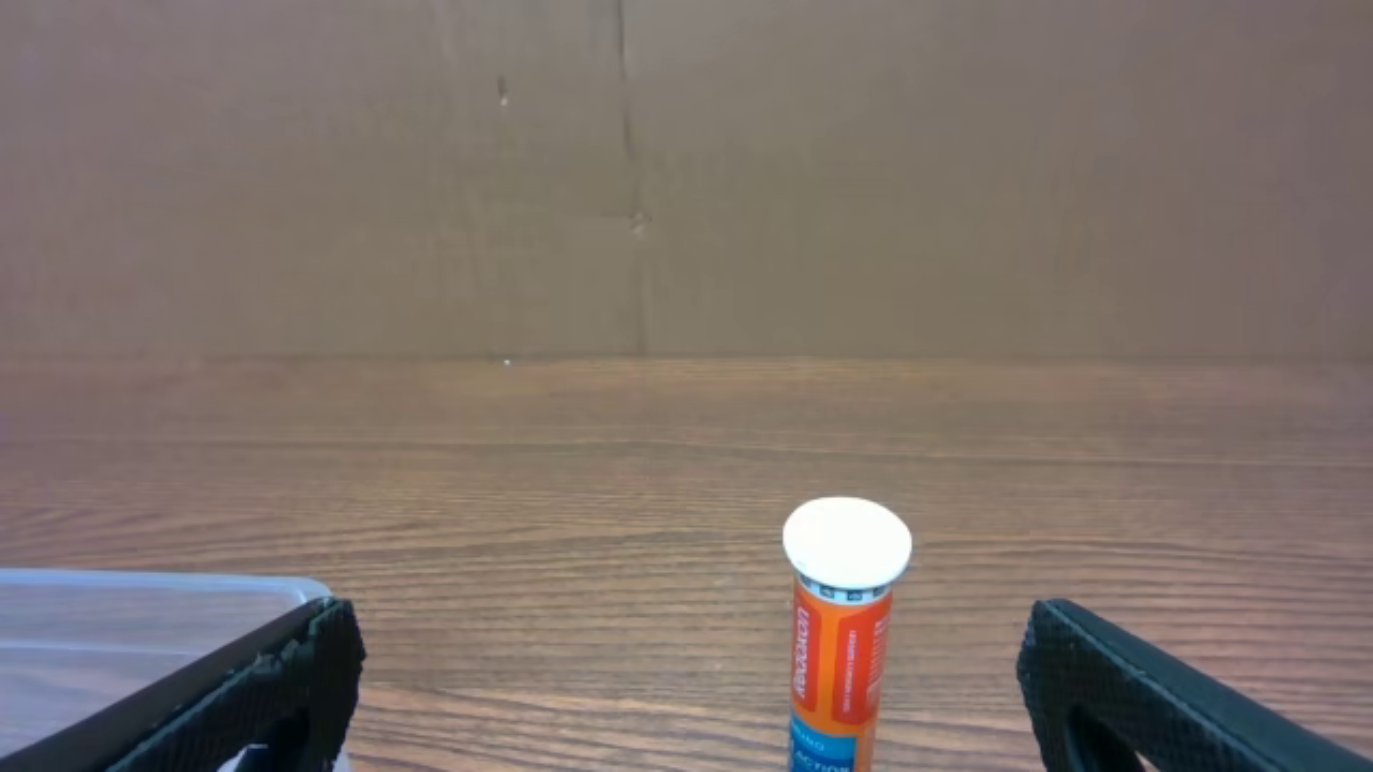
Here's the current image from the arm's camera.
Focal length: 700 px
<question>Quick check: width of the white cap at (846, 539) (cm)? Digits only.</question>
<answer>3.5</answer>
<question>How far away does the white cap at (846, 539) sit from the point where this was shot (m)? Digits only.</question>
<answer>0.194</answer>
